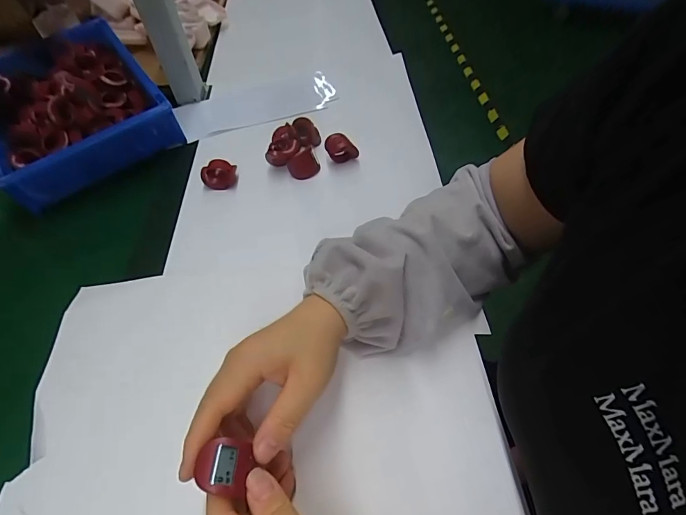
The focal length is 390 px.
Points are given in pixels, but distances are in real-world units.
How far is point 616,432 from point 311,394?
0.165m

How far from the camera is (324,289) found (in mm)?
303

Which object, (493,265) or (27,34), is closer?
(493,265)

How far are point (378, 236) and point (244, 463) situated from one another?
7.50 inches

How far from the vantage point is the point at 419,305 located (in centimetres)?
30.4

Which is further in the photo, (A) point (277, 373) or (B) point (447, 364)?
(B) point (447, 364)

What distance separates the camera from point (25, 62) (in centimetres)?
59.2

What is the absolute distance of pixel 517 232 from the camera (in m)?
0.337

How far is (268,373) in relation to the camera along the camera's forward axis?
0.844 feet

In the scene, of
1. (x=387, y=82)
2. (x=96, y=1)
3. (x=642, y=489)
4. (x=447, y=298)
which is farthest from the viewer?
(x=387, y=82)

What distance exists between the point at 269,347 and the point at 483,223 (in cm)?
20.1

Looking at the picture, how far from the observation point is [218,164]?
1.531 ft

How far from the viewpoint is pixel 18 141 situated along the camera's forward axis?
1.590 feet

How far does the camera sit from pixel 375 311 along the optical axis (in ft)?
0.973

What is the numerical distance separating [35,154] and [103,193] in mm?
86

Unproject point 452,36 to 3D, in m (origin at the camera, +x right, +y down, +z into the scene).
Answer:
(0.552, -1.107, 1.974)

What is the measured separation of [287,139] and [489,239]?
0.918 feet

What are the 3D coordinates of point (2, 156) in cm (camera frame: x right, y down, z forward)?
(-40.6, -12.0, 46.9)

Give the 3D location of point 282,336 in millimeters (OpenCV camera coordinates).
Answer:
(-41, 54, 269)

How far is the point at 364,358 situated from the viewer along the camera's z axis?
0.332 metres

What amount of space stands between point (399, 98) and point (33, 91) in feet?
3.547

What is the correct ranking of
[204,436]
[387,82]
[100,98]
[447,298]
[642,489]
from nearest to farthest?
[642,489]
[204,436]
[447,298]
[100,98]
[387,82]

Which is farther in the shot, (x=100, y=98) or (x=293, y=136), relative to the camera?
(x=100, y=98)
